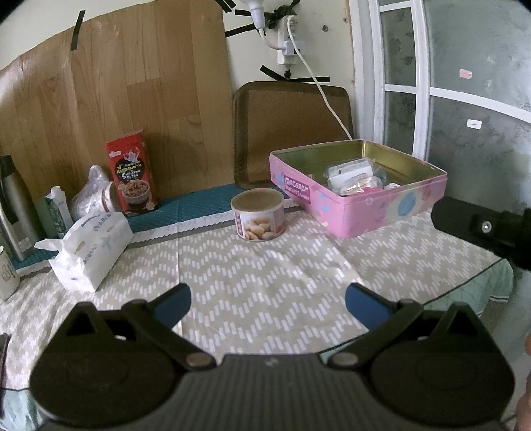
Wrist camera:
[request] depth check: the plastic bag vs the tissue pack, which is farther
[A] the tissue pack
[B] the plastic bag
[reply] [B]
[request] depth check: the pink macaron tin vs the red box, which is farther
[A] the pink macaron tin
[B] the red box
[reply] [B]
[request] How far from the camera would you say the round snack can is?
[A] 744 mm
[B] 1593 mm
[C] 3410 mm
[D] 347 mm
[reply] [D]
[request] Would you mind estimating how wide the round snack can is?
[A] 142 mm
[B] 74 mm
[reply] [B]
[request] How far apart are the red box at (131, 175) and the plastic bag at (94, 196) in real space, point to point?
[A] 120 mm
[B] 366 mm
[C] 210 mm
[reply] [A]
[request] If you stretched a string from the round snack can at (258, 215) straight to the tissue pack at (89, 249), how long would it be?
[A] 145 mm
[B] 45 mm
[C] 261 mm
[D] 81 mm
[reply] [C]
